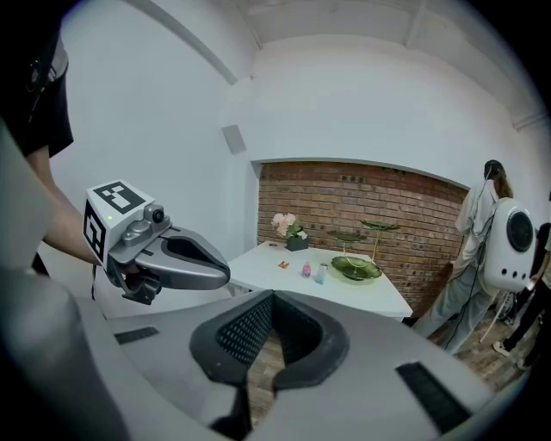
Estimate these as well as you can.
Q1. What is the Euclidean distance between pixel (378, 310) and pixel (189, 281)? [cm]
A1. Best guess: 52 centimeters.

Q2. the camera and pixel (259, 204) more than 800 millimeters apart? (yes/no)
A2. Yes.

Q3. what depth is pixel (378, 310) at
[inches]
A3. Depth: 12 inches.

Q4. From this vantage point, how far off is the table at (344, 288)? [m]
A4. 0.45 meters or so.

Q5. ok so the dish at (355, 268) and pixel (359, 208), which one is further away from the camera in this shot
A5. Farther: pixel (359, 208)

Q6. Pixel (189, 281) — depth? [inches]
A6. Around 5 inches.

